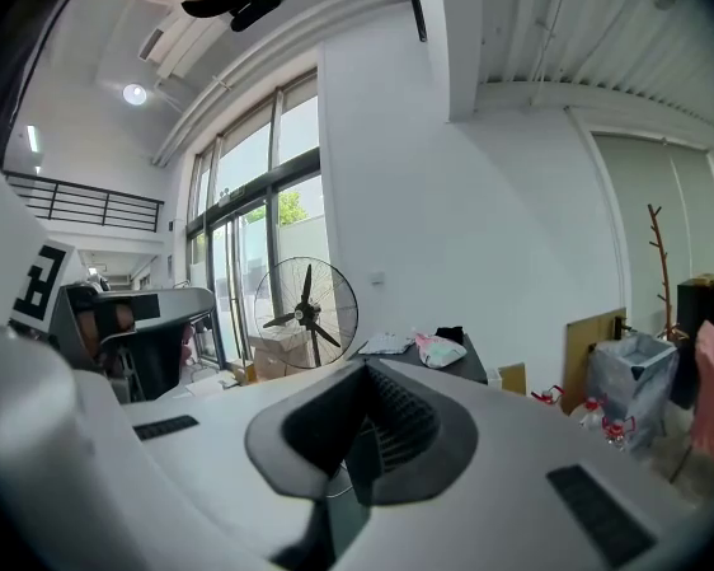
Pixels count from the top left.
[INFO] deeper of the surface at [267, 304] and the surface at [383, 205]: surface at [267, 304]
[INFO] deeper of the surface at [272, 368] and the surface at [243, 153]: surface at [243, 153]
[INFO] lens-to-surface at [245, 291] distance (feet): 10.5
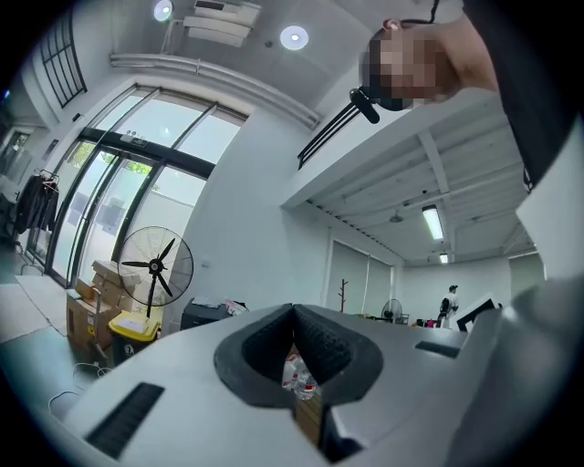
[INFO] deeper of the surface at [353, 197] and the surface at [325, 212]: surface at [325, 212]
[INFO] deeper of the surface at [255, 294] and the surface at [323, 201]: surface at [323, 201]
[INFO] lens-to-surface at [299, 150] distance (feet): 11.3
